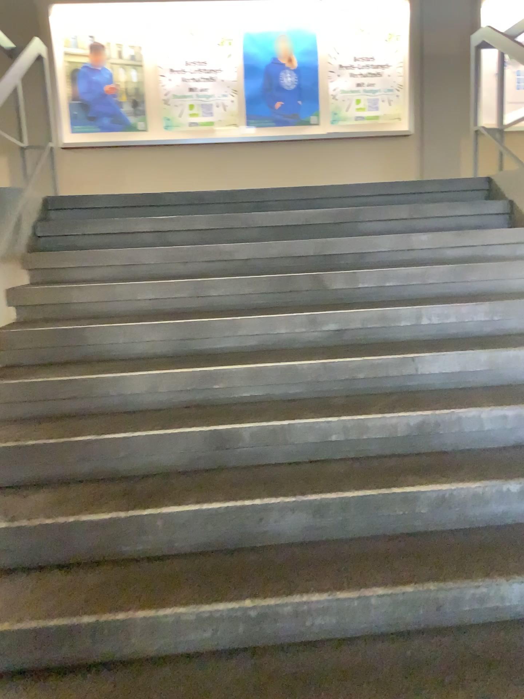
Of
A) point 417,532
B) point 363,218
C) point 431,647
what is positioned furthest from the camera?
point 363,218

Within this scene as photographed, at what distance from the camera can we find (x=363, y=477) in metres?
2.00

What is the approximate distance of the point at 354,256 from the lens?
3.04 m

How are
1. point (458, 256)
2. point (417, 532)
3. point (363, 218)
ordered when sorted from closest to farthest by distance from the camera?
point (417, 532), point (458, 256), point (363, 218)

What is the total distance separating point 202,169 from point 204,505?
2.61 metres

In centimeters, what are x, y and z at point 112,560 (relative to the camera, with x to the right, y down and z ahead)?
(-48, 71, 188)

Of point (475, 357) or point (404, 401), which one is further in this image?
point (475, 357)

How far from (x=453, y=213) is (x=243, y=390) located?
187 centimetres

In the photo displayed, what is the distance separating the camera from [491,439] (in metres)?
2.19

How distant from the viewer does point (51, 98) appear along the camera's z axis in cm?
351

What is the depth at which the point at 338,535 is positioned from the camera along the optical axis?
192 cm

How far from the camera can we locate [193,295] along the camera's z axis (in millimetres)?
2869

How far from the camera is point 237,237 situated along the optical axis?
3.33 m

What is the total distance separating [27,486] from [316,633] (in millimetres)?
1128

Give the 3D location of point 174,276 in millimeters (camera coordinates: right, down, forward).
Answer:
(-452, -346, 3041)

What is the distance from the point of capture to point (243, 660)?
1609mm

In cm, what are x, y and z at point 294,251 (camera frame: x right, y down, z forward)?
(18, -49, 313)

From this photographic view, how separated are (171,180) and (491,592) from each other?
9.96 feet

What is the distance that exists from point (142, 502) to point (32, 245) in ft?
6.14

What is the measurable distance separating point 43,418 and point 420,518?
1459 mm

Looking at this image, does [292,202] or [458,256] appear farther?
[292,202]

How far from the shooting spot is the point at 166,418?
2244 millimetres

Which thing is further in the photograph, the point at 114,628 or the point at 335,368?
the point at 335,368
